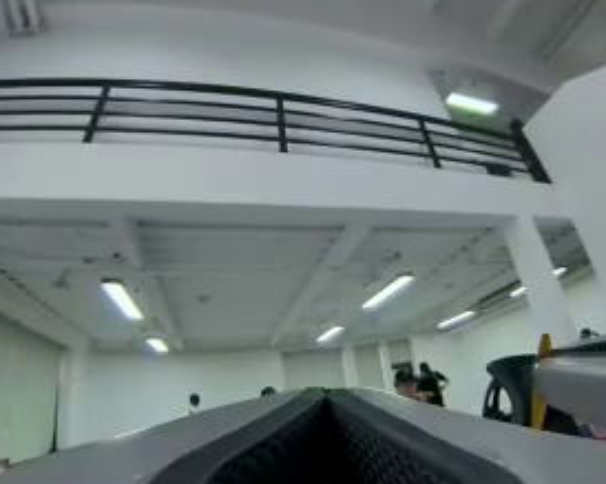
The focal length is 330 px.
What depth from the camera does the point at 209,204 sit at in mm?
2020

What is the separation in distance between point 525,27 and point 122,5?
528.8 centimetres

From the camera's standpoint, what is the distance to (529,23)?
12.180 feet

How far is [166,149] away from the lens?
2068 mm

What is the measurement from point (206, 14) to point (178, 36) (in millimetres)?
379

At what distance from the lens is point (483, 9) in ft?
12.020

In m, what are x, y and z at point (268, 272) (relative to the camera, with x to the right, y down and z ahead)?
(-0.346, 0.314, 3.344)

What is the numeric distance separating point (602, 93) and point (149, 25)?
4.661 metres

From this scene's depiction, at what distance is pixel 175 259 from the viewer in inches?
115.56

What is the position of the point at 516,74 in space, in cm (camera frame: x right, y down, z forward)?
(307.4, -241.4, 395.6)

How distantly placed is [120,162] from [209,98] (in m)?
1.008

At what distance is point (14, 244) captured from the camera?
8.101 ft

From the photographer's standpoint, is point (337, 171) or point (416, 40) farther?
point (416, 40)

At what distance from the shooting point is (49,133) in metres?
2.082

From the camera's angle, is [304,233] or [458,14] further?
[458,14]

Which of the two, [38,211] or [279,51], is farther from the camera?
[279,51]

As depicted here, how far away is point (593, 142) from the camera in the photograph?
100.80 inches

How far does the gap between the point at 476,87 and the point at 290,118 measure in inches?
120.39

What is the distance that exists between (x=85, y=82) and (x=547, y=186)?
4470 millimetres

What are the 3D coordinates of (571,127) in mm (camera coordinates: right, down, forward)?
(2799, -1181, 2773)

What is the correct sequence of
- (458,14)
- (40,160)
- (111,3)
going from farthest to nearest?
(458,14), (111,3), (40,160)

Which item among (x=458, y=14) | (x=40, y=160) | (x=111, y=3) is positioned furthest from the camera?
(x=458, y=14)

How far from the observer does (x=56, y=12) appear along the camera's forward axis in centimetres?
255.8
